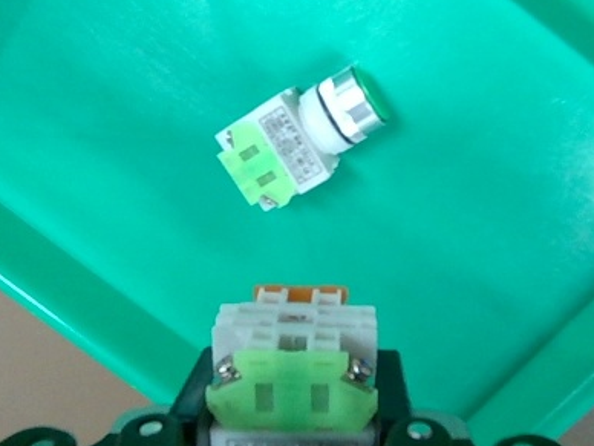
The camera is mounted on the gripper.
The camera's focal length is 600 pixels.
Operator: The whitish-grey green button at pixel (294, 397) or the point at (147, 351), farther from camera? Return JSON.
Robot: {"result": "point at (147, 351)"}
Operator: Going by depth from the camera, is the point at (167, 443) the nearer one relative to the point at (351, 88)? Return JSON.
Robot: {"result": true}
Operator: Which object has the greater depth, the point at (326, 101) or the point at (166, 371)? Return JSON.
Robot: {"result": "point at (166, 371)"}
